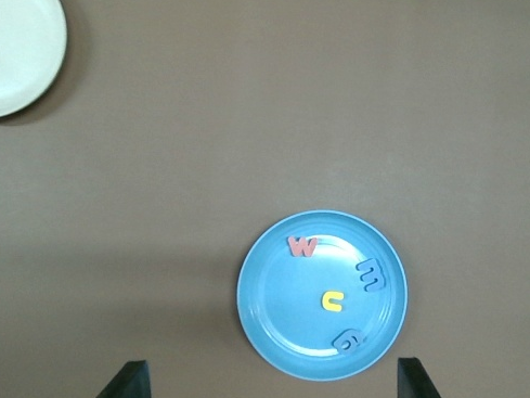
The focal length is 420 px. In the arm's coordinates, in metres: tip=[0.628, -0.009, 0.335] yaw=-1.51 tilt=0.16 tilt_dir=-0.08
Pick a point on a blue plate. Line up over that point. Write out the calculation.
Blue plate: at (323, 297)
Going straight down, the gripper lands at: (284, 273)
Gap right in the image: about 0.045 m
Gap up in the image: about -0.029 m
Image right, in the arm's axes = (cos(yaw), sin(yaw)) = (cos(-1.51), sin(-1.51)) = (0.061, -0.998)
Image up, in the arm's axes = (-sin(yaw), cos(yaw)) = (0.998, 0.061)
Move = gap right * image right + gap up * image up = 0.045 * (0.061, -0.998) + (-0.029) * (0.998, 0.061) = (-0.026, -0.047) m
Target = tip + move = (0.628, -0.009) + (-0.026, -0.047) = (0.602, -0.056) m
Distance to move = sqrt((-0.026)^2 + (-0.047)^2) = 0.054 m
Lined up before the move (within 0.02 m)? 0.054 >= 0.02, so no
